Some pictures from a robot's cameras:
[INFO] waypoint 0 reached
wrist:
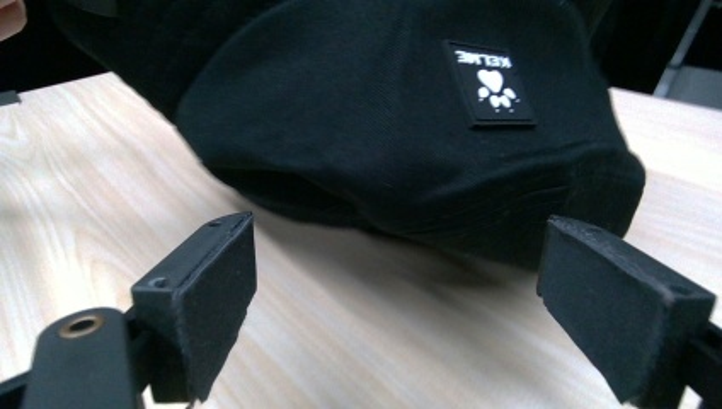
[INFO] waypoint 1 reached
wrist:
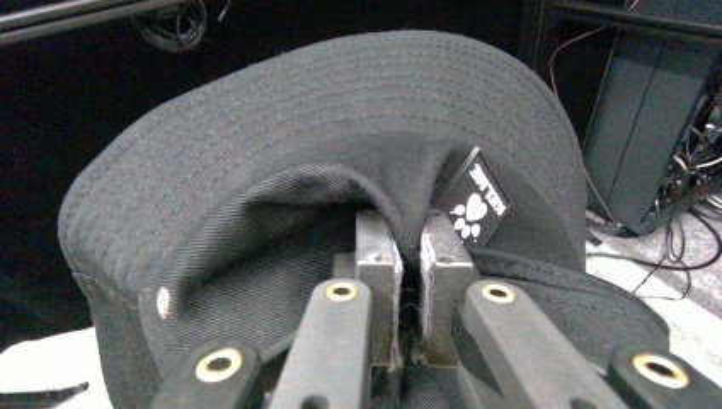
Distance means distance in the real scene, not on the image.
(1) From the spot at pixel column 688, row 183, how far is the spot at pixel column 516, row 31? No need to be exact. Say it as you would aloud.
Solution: seventy-nine centimetres
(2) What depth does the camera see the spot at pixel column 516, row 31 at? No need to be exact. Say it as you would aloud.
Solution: one hundred eighteen centimetres
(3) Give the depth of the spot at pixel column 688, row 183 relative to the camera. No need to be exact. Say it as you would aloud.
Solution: one hundred twenty-six centimetres
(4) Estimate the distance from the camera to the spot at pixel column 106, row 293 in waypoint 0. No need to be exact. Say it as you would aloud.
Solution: twenty-two centimetres
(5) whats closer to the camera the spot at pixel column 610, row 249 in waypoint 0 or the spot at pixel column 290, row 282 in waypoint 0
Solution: the spot at pixel column 610, row 249 in waypoint 0
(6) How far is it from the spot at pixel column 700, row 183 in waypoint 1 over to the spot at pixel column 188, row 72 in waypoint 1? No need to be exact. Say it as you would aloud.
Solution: one hundred sixty-seven centimetres
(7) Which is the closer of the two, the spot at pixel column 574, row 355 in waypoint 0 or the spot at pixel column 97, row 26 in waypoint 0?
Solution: the spot at pixel column 97, row 26 in waypoint 0
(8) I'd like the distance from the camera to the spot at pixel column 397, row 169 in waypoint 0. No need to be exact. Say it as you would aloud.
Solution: thirteen centimetres
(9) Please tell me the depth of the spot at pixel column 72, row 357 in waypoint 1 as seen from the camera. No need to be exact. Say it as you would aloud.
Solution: one hundred twenty centimetres
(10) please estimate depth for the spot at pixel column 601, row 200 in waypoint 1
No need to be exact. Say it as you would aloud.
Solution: one hundred thirty-one centimetres
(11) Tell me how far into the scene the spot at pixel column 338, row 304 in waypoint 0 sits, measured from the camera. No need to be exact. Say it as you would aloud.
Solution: twenty-one centimetres
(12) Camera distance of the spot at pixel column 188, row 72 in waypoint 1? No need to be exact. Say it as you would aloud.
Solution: eighty-seven centimetres
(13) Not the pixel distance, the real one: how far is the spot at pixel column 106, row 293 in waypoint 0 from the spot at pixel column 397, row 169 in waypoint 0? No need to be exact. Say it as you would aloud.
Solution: twenty centimetres
